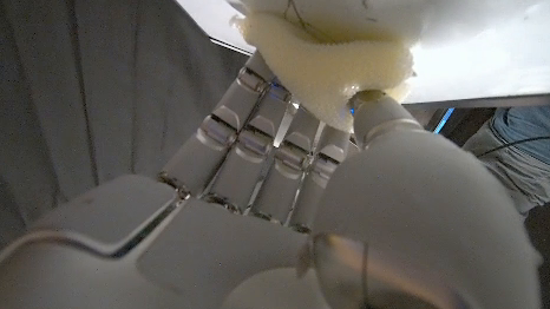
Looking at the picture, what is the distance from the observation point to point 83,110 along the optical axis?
583 millimetres

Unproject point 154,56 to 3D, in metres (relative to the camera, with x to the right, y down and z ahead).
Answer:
(-0.271, -0.206, 0.598)

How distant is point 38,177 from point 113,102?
0.721 feet

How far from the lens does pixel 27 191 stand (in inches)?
23.36

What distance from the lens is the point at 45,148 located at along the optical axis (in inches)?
22.61

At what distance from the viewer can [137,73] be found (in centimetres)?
60.3

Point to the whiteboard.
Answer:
(456, 0)

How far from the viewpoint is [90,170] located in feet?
2.150

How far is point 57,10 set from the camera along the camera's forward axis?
0.482m

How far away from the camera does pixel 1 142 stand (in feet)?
1.721

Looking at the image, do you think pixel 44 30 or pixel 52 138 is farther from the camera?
pixel 52 138

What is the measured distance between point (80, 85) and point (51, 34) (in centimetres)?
9.5

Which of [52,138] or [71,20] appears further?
[52,138]

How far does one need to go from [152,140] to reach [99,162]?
0.415ft

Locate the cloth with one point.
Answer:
(327, 53)

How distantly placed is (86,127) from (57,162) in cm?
9.5

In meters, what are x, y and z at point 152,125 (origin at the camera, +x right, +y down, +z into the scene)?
(-0.313, -0.069, 0.685)

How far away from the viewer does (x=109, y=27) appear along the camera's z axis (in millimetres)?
528
